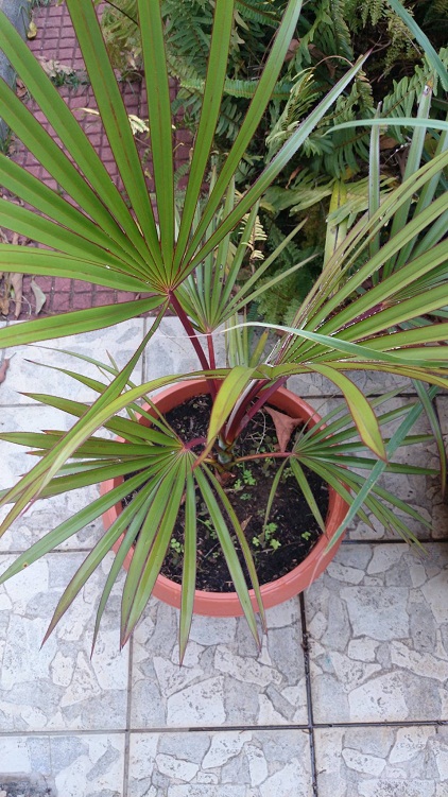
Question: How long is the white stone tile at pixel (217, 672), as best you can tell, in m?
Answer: around 0.294 metres

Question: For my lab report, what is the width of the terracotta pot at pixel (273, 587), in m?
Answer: around 0.377 metres

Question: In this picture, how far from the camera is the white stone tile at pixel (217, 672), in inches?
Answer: around 62.0 inches

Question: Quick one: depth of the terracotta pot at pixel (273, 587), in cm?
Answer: around 142.9 centimetres

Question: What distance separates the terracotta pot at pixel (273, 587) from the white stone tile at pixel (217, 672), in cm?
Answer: around 24.7 centimetres

